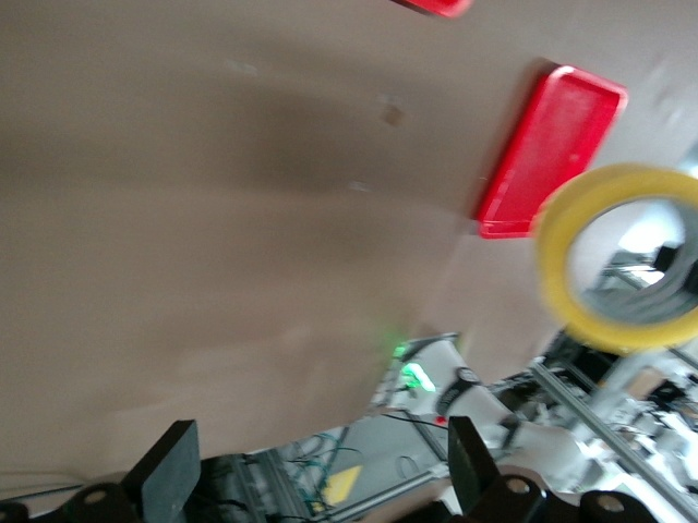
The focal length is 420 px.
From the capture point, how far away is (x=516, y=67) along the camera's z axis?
0.678 meters

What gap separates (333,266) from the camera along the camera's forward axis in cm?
72.1

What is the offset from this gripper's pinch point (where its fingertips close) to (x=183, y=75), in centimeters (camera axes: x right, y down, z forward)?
(-16.6, -26.2, 27.5)

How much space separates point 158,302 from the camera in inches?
22.86

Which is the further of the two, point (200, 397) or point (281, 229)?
point (200, 397)

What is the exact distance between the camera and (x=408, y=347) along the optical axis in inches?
39.83

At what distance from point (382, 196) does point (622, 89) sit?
548 mm

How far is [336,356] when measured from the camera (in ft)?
2.897

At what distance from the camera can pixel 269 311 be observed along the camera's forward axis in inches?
27.73

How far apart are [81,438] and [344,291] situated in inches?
18.82

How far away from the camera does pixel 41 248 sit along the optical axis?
463mm

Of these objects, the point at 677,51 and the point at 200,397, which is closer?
the point at 200,397

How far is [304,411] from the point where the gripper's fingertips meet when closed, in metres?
0.825

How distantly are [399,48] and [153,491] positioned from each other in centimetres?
57.0

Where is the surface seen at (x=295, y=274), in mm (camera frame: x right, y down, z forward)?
(-93, 13, 685)

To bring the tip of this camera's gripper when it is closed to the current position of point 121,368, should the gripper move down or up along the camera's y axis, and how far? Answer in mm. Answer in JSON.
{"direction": "down", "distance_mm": 88}

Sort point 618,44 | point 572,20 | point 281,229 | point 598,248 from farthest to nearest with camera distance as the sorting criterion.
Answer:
point 598,248 → point 618,44 → point 572,20 → point 281,229

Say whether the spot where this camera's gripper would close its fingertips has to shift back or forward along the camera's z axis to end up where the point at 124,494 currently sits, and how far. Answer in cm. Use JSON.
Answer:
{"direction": "back", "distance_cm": 5.8}

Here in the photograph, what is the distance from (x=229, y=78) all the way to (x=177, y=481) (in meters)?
0.440

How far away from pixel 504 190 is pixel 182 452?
2.693 feet

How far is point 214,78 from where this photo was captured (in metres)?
0.457

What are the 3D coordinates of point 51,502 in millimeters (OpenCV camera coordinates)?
(-496, 391, 693)

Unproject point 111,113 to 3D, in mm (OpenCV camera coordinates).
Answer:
(-244, -155, 425)

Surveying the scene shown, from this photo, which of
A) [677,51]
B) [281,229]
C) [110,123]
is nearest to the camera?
[110,123]

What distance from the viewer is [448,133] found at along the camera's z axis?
0.684 metres

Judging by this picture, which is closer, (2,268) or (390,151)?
(2,268)

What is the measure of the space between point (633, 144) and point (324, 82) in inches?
34.67
